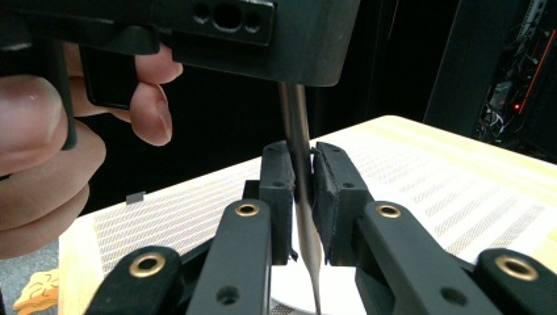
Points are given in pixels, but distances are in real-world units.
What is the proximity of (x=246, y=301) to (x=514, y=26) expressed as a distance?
1992 millimetres

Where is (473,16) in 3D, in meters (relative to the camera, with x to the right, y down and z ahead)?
(0.833, -0.603, 1.198)

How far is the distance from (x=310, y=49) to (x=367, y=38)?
1.400m

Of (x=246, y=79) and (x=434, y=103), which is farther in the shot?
(x=434, y=103)

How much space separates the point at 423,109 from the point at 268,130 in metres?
0.718

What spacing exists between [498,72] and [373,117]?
0.716 m

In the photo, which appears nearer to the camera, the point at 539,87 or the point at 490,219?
the point at 490,219

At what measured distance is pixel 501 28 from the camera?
45.13 inches

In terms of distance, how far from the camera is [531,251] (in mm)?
270

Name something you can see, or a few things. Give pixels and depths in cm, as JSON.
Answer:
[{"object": "white plate", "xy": [296, 298], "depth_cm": 21.9}]

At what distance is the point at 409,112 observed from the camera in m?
1.355

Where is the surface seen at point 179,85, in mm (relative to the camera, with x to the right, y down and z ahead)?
(-364, -270, 1061)

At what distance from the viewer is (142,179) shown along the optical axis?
1134 mm

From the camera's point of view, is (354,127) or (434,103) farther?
(434,103)

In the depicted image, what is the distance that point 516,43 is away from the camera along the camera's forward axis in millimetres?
1502

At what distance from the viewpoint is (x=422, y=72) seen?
1251 millimetres

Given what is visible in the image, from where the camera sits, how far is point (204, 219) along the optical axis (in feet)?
1.075

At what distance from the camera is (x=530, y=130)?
5.193 ft
